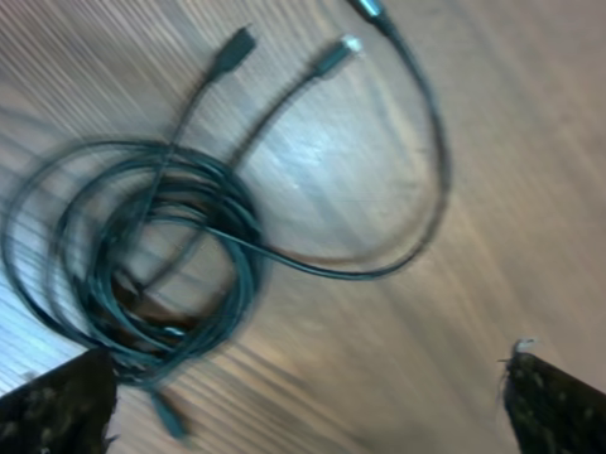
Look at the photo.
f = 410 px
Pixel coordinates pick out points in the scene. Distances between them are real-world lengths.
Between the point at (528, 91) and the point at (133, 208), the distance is 11 in.
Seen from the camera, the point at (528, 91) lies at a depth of 11 in.
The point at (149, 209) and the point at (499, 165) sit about 9 in from each other.
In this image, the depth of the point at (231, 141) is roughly 9 in.
